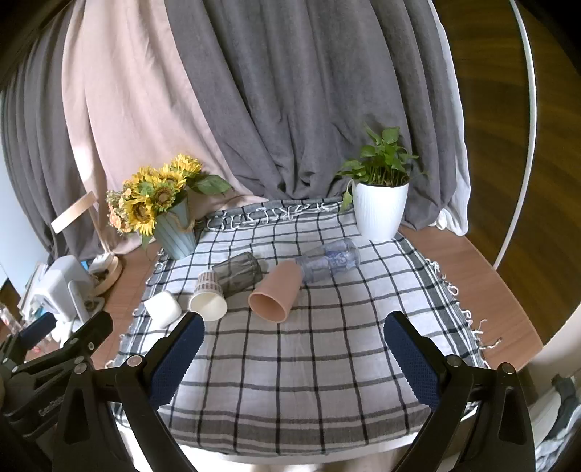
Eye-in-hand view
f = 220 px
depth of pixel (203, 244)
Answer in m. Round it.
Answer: 0.63
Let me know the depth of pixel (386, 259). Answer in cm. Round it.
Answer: 48
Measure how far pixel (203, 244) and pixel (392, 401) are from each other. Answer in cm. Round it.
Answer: 61
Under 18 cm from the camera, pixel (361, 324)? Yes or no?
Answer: no
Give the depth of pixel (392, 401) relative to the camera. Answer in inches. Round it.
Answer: 9
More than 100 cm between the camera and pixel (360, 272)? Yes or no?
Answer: no
